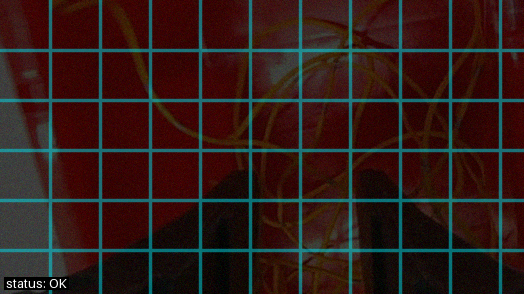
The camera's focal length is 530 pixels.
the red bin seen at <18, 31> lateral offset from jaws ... left 64 mm
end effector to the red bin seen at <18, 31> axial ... 10 mm
